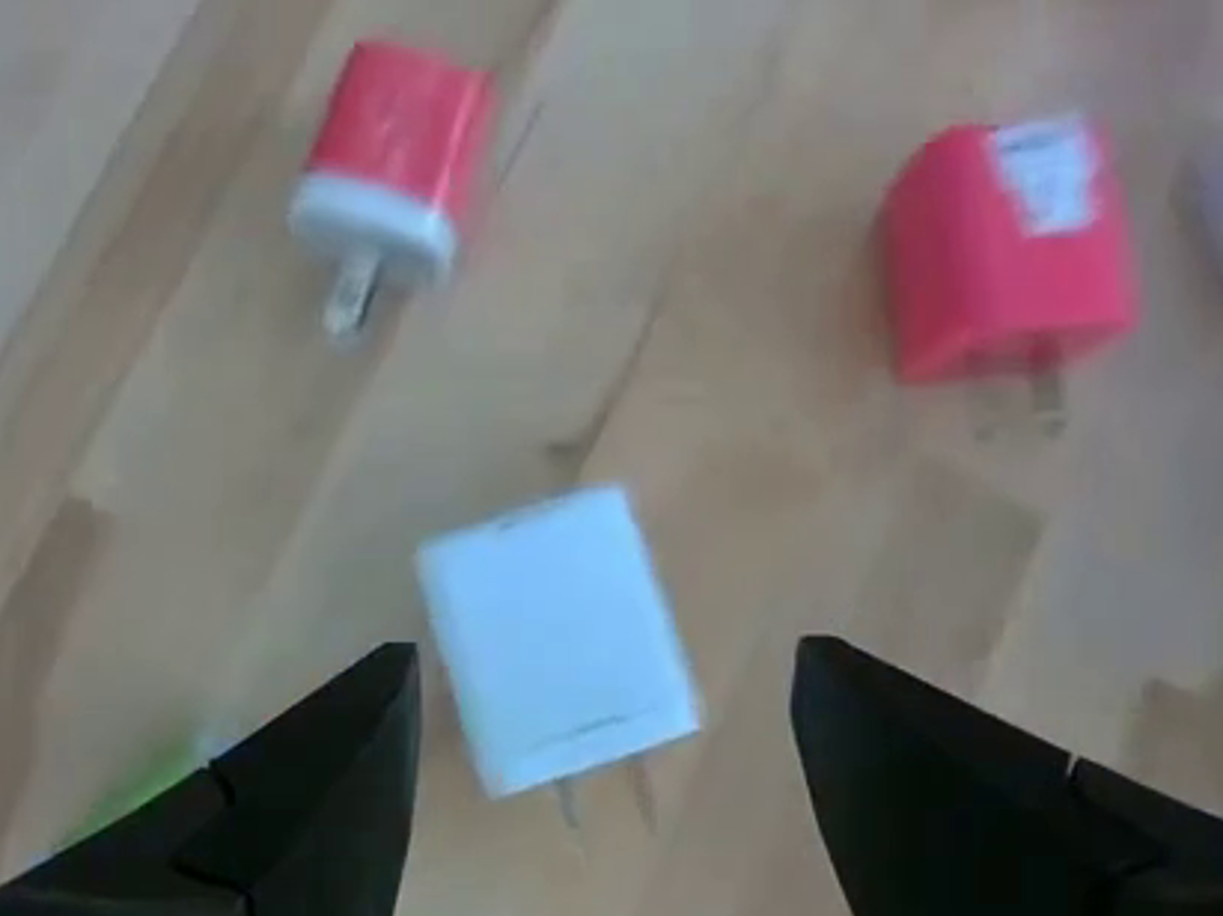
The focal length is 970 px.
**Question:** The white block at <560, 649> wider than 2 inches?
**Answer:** no

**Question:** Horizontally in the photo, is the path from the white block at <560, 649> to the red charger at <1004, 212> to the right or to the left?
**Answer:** right

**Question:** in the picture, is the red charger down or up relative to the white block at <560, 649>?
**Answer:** up

